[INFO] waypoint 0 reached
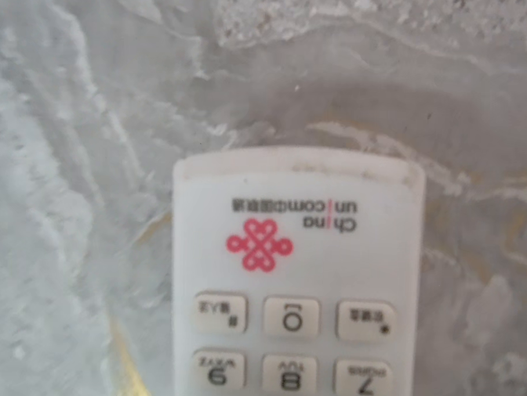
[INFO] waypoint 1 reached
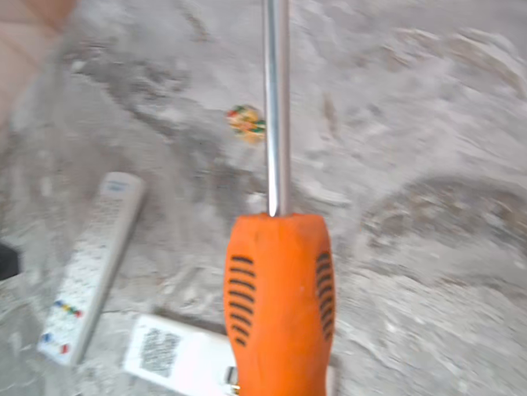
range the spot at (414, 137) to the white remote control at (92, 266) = 0.312 meters.
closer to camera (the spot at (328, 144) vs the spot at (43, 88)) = The spot at (328, 144).
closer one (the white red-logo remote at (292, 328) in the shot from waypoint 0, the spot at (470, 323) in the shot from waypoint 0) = The white red-logo remote at (292, 328) in the shot from waypoint 0.
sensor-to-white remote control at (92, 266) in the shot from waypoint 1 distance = 0.381 meters.
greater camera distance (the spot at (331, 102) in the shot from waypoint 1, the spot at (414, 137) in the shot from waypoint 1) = The spot at (331, 102) in the shot from waypoint 1.
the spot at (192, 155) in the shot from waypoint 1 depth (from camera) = 0.411 meters.
